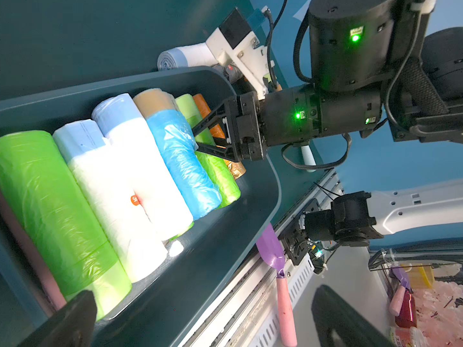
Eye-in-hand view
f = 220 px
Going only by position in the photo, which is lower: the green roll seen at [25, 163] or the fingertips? The fingertips are lower in the photo.
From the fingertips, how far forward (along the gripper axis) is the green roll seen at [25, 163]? Something like 8.0 cm.
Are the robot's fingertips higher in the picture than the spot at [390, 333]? Yes.
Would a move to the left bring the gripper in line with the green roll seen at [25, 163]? Yes.
